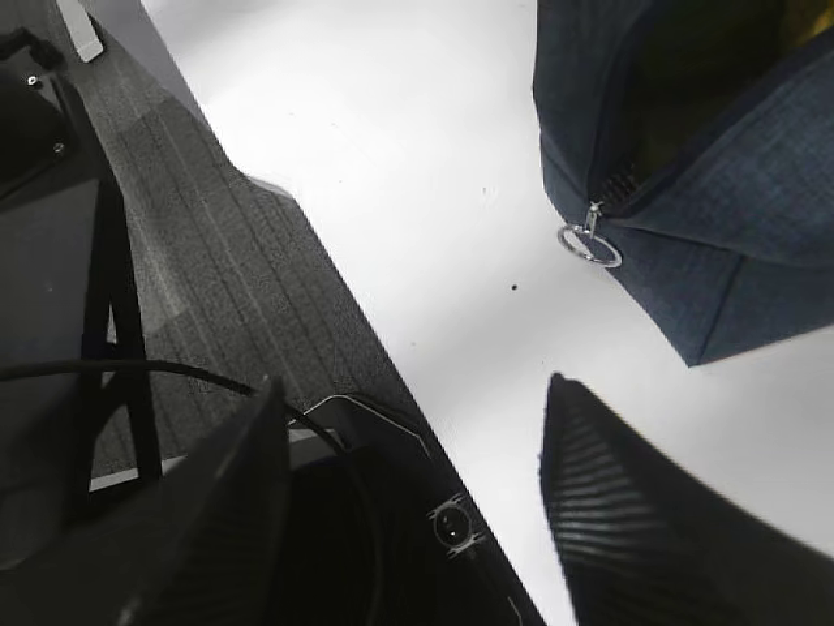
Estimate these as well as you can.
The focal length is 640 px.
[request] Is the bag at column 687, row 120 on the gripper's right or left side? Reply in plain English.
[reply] From what I can see, right.
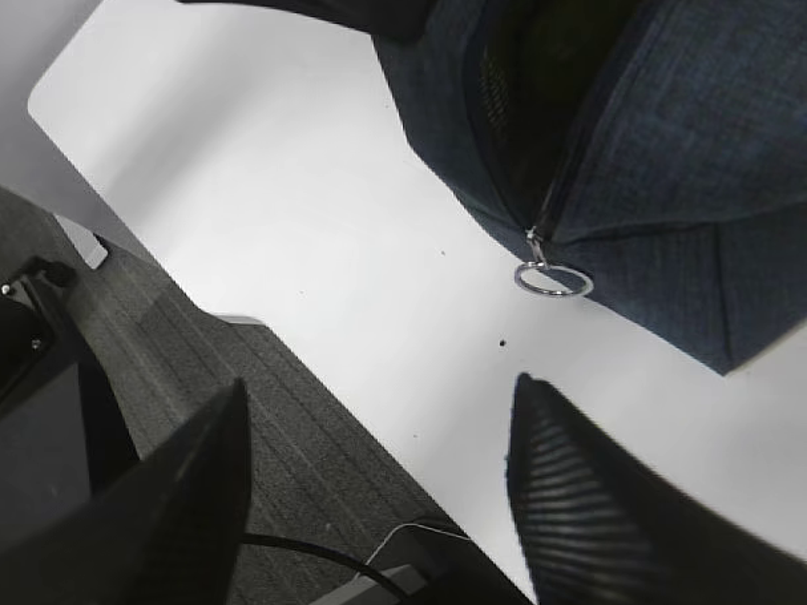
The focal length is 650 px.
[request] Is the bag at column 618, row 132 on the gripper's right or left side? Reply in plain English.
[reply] From what I can see, right.
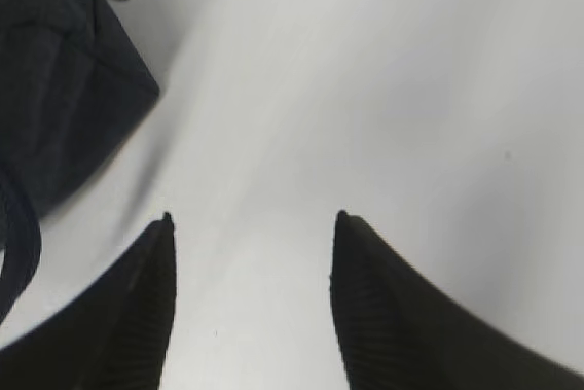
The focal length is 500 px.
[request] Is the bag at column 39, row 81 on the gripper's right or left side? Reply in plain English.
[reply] From what I can see, left.
